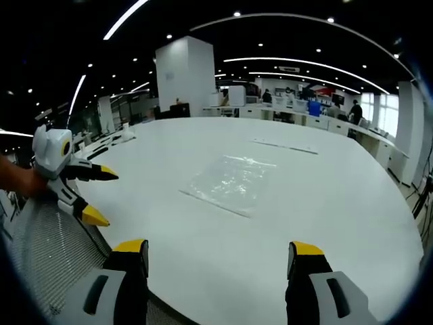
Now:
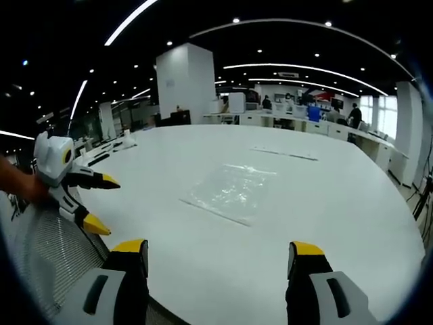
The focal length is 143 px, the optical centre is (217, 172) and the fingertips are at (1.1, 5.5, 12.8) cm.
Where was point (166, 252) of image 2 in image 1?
[165, 244]
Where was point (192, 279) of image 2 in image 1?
[192, 272]
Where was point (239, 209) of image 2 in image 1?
[239, 200]
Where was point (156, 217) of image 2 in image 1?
[155, 208]
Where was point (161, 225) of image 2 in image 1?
[160, 216]
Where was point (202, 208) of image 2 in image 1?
[201, 200]
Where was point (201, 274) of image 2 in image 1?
[202, 267]
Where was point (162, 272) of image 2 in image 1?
[162, 265]
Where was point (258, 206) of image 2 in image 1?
[258, 197]
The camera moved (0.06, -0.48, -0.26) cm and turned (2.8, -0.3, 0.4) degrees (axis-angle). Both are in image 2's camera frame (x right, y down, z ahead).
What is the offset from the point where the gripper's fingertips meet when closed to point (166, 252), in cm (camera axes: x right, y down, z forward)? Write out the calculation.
In image 1: (165, 244)
Lens distortion: too large to triangulate
Estimated depth ~ 18.5 cm
Right of the camera ~ -7.8 cm
Down from the camera ~ 12.3 cm
From the fingertips = (right, down, depth) - fingertips = (-7.8, 12.3, 18.5) - (1.1, 5.5, 12.8) = (-8.9, 6.8, 5.7) cm
Would closing now pinch that exact spot? no
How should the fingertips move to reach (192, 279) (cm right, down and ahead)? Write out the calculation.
In image 1: (192, 272)
Lens distortion: too large to triangulate
Estimated depth ~ 14.8 cm
Right of the camera ~ -3.2 cm
Down from the camera ~ 14.0 cm
From the fingertips = (right, down, depth) - fingertips = (-3.2, 14.0, 14.8) - (1.1, 5.5, 12.8) = (-4.3, 8.5, 2.0) cm
Would closing now pinch that exact spot? no
